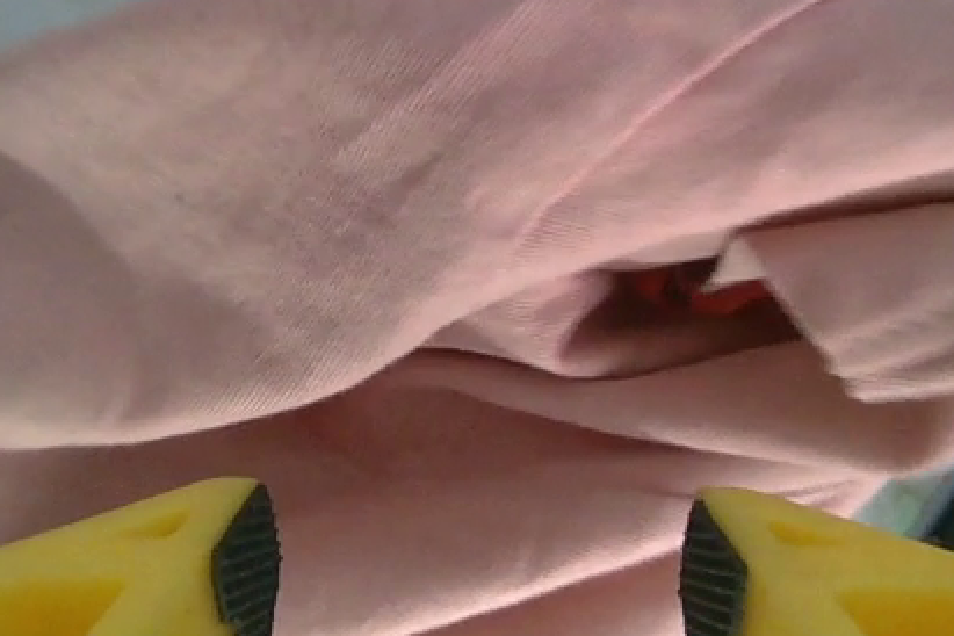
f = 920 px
Should the pink cloth at (x=284, y=223) go left or right if it is to be horizontally centred in this photo?
right
Would 11 centimeters of travel straight ahead put the fingertips further forward than the pink cloth at (x=284, y=223)?
yes
